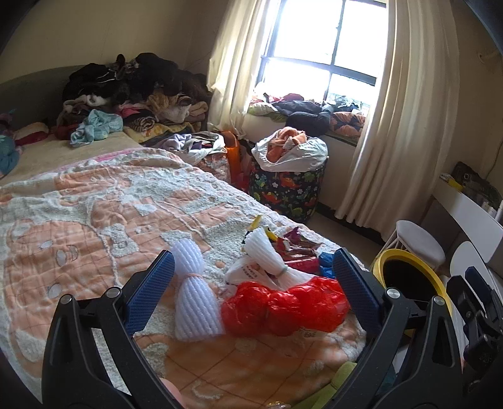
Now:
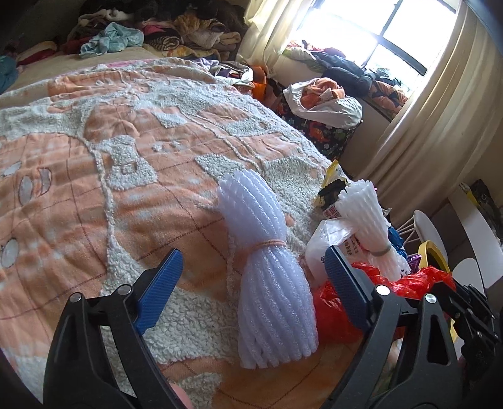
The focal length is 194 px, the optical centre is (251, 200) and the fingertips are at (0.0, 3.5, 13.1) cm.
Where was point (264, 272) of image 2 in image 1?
[185, 291]
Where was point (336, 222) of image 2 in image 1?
[240, 260]
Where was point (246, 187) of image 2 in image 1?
[178, 248]
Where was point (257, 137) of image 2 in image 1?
[205, 211]
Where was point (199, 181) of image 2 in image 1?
[162, 248]
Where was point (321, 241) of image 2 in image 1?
[227, 273]
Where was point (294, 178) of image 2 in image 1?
[232, 235]
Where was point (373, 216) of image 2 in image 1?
[262, 251]
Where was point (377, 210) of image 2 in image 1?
[265, 246]
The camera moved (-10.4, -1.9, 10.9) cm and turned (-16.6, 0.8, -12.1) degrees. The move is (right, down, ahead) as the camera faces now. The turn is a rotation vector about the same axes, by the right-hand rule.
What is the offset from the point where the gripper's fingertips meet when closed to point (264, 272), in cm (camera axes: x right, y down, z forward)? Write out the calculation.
Match in image 1: (185, 291)
Lens distortion: too large to triangulate
Depth by eye ≈ 11.2 cm
Right of the camera ≈ 0.8 cm
Down from the camera ≈ 4.4 cm
Offset = (right, down, depth) - fingertips = (0.8, 4.4, 11.2) - (0.0, 3.5, 13.1) = (0.8, 0.9, -1.9) cm
Between the fingers? yes
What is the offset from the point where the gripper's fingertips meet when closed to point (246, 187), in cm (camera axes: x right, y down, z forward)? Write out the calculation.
Match in image 1: (178, 248)
Lens distortion: too large to triangulate
Depth by eye ≈ 14.6 cm
Right of the camera = (x - centre x) · depth / focal length = (246 - 251) · 14.6 / 194 = -0.4 cm
Down from the camera = (y - centre y) · depth / focal length = (187 - 200) · 14.6 / 194 = -1.0 cm
Offset = (right, down, depth) - fingertips = (-0.4, -1.0, 14.6) - (0.0, 3.5, 13.1) = (-0.4, -4.5, 1.5) cm
Between the fingers? no
